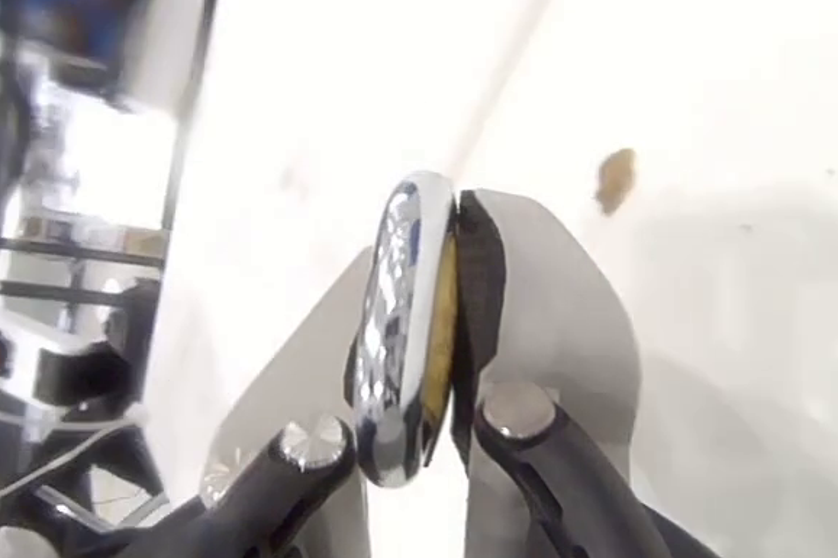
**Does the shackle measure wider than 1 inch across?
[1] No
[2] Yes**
1

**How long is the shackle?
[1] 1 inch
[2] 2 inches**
2

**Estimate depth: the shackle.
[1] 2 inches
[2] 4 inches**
2

